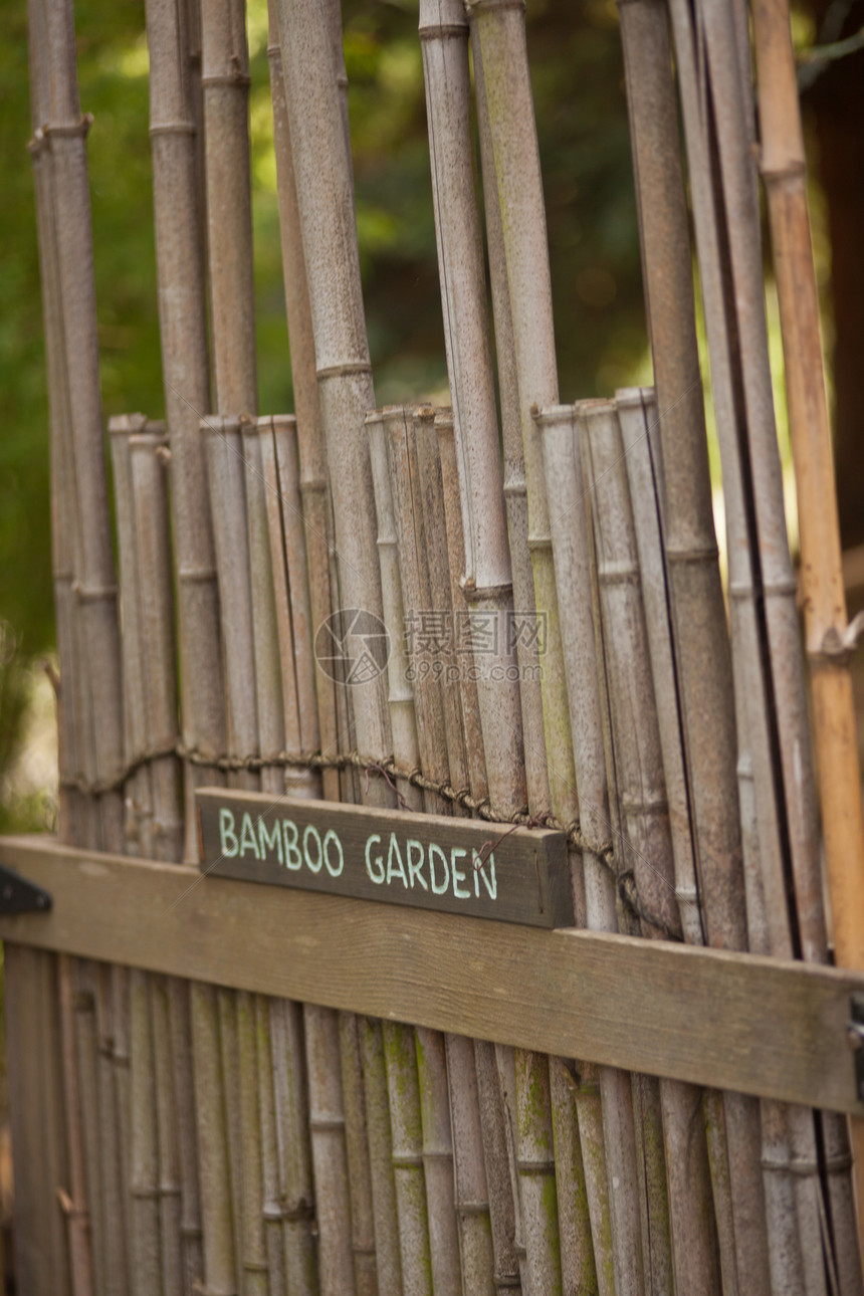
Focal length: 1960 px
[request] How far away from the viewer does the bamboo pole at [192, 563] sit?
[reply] Approx. 6ft
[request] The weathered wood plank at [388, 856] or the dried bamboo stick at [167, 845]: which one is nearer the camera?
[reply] The weathered wood plank
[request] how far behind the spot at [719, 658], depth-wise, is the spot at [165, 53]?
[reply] Approx. 1ft
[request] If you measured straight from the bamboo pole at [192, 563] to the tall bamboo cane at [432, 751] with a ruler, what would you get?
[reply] Approx. 1ft
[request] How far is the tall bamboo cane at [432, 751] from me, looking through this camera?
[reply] Approx. 6ft
